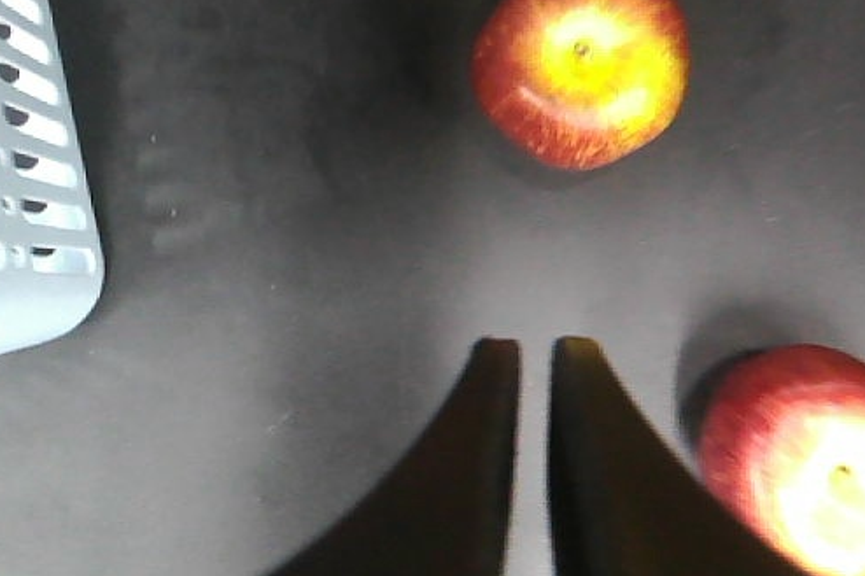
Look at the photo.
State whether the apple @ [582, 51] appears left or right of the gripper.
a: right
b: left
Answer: a
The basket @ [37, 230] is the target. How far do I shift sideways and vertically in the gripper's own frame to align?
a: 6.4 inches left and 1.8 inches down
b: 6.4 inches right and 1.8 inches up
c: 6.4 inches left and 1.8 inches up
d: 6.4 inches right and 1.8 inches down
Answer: a
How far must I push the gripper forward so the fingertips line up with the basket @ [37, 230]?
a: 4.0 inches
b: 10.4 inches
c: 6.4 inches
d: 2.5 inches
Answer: c
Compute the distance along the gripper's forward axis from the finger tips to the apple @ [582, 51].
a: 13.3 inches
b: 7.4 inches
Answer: b
